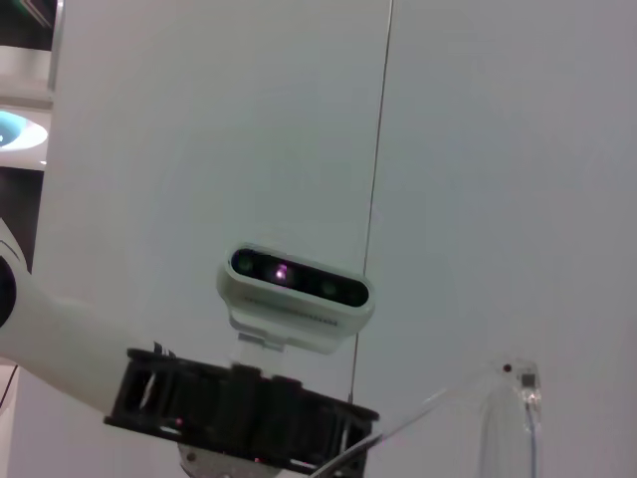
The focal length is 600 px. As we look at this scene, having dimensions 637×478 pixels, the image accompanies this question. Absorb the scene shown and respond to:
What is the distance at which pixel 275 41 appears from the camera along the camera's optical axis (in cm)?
76.1

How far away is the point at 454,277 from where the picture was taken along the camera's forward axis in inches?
29.53

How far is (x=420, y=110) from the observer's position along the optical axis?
75.6 centimetres

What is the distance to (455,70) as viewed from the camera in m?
0.755

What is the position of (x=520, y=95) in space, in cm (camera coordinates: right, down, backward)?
(24.2, -18.1, -75.3)

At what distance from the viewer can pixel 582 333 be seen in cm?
74.2

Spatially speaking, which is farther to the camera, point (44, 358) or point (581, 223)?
point (581, 223)

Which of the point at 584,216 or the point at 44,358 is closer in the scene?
the point at 44,358

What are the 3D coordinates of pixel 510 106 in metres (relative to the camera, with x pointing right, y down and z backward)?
(0.230, -0.167, -0.754)

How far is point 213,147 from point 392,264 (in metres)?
0.267

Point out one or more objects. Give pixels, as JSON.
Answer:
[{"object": "glasses", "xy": [518, 399]}]

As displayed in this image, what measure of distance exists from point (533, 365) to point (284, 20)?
525 millimetres

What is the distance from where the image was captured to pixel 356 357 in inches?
29.30

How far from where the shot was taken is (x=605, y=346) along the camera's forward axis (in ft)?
2.421

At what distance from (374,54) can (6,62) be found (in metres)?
2.472

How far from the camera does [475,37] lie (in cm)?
75.1

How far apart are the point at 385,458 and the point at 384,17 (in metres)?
0.543
